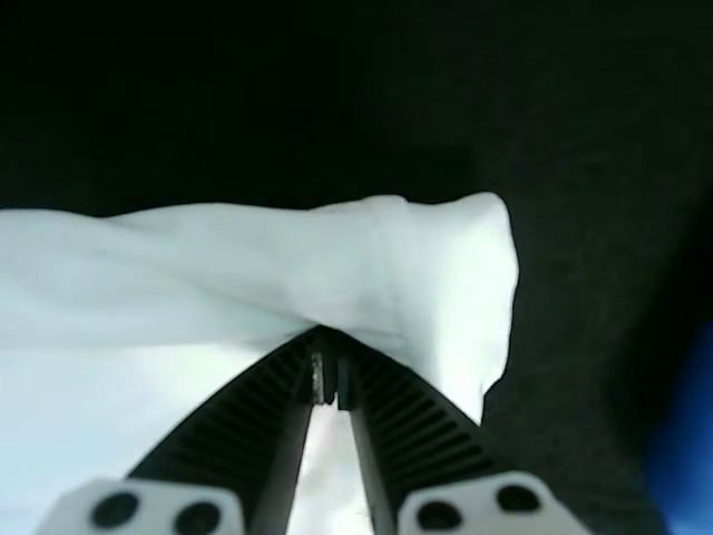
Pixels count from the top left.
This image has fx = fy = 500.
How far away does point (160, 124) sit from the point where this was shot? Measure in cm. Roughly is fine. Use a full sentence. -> The depth of point (160, 124) is 11 cm.
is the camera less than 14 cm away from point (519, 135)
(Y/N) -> Y.
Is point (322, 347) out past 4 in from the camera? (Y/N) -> Y.
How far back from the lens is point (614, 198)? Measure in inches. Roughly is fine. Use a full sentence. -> Point (614, 198) appears at a camera distance of 4 in.
